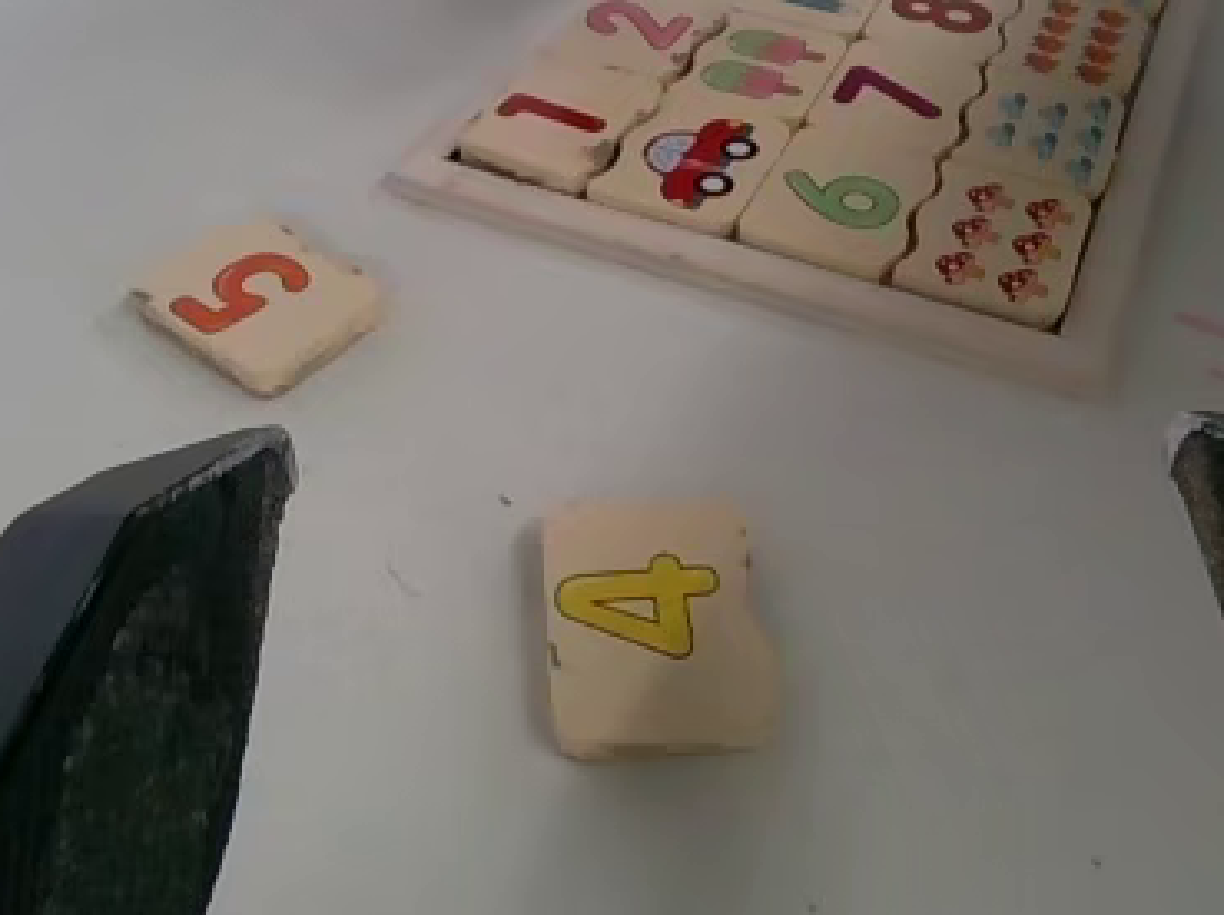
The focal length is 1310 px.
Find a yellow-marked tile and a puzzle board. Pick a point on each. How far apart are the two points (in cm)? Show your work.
Yellow-marked tile: pixel (837, 200), depth ≈ 23.3 cm
Puzzle board: pixel (897, 134), depth ≈ 24.8 cm
Offset in the image plane ≈ 2.0 cm
Depth offset = 24.8 − 23.3 = 1.5 cm
Distance = √(offset in the image plane² + depth offset²) = √(2.0² + 1.5²) = 2.5 cm
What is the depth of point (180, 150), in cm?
25.0
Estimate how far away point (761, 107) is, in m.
0.26
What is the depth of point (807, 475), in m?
0.19
